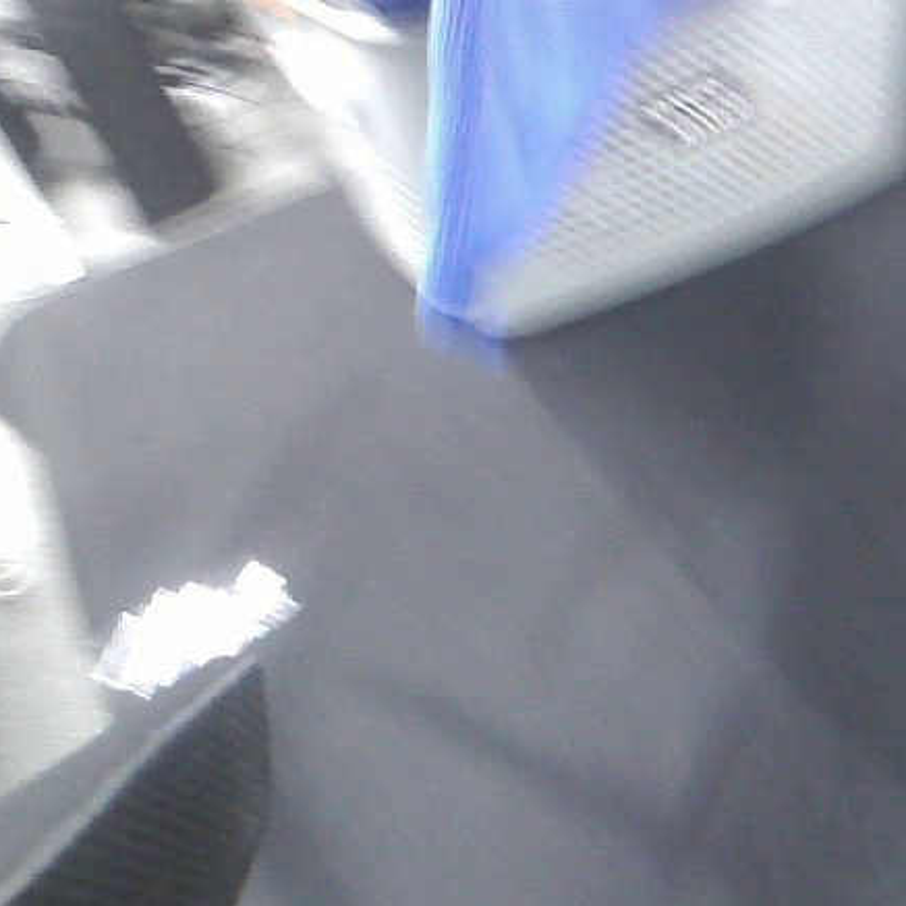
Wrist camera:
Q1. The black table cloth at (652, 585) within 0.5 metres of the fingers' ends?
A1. yes

